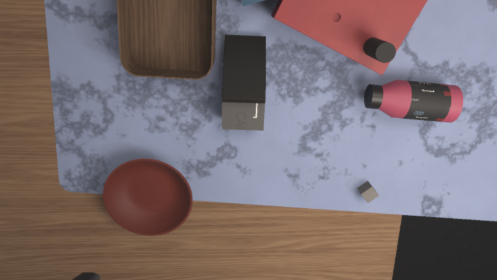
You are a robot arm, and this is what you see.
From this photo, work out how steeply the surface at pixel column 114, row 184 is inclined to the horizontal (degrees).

49

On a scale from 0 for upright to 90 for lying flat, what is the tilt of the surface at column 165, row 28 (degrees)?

90

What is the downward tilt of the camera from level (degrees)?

68

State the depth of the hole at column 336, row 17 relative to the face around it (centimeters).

0.3

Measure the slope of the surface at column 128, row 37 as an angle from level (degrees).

88

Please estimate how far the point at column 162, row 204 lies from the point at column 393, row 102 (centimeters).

33.5

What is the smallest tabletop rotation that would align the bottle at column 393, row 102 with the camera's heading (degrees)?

83

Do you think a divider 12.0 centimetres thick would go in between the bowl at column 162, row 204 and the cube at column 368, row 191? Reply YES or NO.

YES

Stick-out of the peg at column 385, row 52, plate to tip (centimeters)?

4.3

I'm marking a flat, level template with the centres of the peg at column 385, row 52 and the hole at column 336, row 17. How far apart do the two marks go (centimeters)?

5.4

